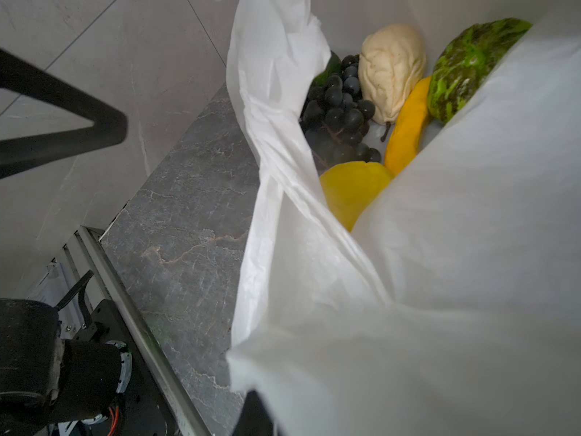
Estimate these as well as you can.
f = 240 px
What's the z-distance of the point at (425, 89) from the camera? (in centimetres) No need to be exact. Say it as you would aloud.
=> twenty-three centimetres
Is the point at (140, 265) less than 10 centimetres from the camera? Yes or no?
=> no
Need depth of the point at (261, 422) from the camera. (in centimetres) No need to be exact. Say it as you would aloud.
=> six centimetres
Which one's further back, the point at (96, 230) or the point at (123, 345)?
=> the point at (96, 230)
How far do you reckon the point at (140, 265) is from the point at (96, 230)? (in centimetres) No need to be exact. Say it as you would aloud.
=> twenty-one centimetres
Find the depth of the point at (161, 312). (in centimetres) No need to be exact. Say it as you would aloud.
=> twenty-eight centimetres
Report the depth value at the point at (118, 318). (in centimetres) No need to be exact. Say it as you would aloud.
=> twenty-nine centimetres
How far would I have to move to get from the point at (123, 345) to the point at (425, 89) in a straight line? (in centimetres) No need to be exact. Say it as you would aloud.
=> forty centimetres
